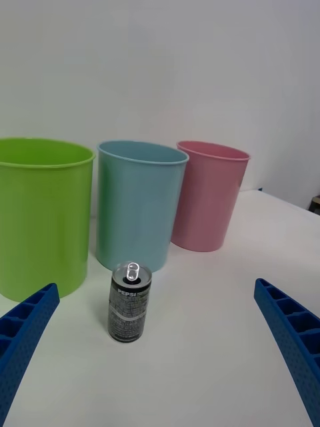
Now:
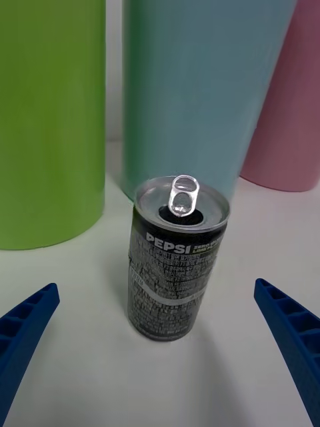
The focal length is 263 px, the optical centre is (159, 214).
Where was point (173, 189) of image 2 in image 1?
[128, 269]
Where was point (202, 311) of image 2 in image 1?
[146, 327]
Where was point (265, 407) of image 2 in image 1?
[173, 364]
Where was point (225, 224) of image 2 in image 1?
[149, 282]
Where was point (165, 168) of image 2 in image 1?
[124, 247]
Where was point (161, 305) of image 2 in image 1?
[125, 321]
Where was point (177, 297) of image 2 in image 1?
[132, 316]
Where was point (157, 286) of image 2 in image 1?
[123, 312]
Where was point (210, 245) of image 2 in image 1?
[144, 292]
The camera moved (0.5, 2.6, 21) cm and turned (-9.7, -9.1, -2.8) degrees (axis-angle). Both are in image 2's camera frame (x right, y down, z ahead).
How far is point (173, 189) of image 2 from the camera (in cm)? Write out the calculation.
Same point in image 1: (128, 269)
Lens distortion: small
Without the rotation = (128, 269) rotated by (9.7, 9.1, 2.8) degrees = (169, 223)
Parallax in y = 223 - 189 = 34 px
Pixels from centre = 223 - 214 = 9 px
Depth = (focal length · move down - pixels from centre · move ahead) / parallax = (263 · 2.6 - 9 · 21) / 34 = (683.8 - 189) / 34 = 494.8 / 34 = 14.6 cm
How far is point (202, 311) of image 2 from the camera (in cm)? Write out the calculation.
Same point in image 1: (146, 327)
Lens distortion: small
Without the rotation = (146, 327) rotated by (9.7, 9.1, 2.8) degrees = (183, 278)
Parallax in y = 278 - 311 = -33 px
Pixels from centre = 278 - 214 = 64 px
Depth = (focal length · move down - pixels from centre · move ahead) / parallax = (263 · 2.6 - 64 · 21) / (-33) = (683.8 - 1344) / (-33) = -660.2 / (-33) = 20.0 cm
